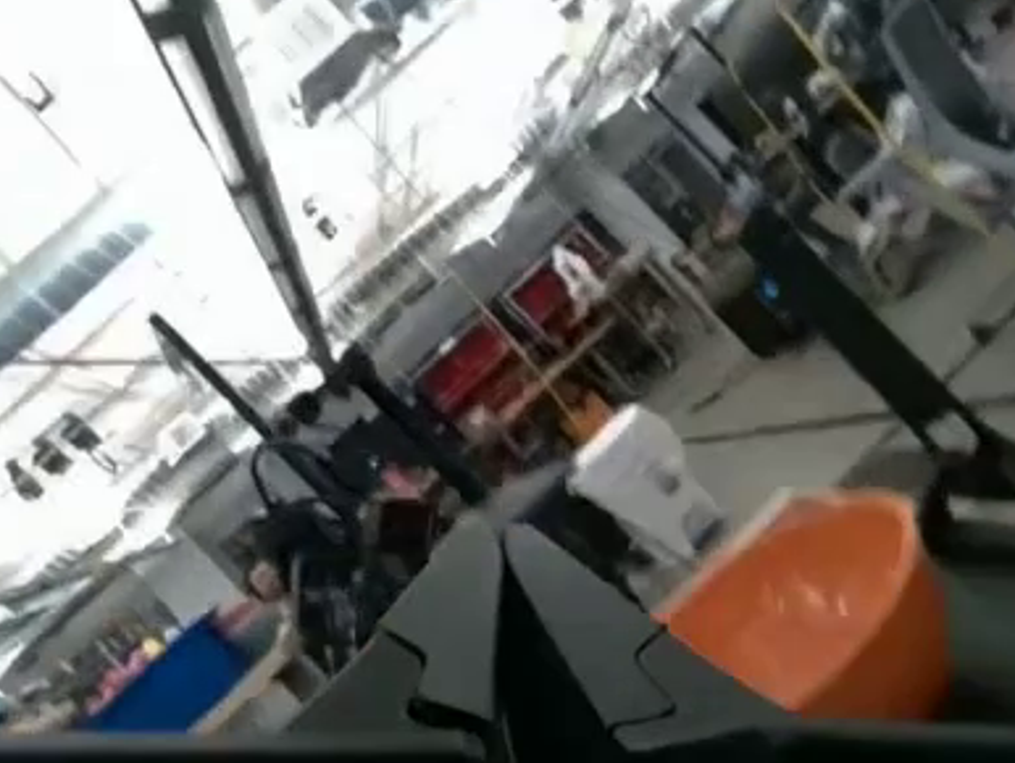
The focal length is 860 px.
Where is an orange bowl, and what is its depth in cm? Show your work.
Position in the image: (813, 611)
Edge pixels: (674, 606), (942, 606)
Apparent span = 942 - 674 = 268 px
Real span ≈ 18.0 cm
Depth = focal length × real span / apparent span = 860 × 18.0 / 268 = 57.8 cm
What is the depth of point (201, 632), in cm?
212.4
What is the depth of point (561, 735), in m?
0.073
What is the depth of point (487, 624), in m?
0.076
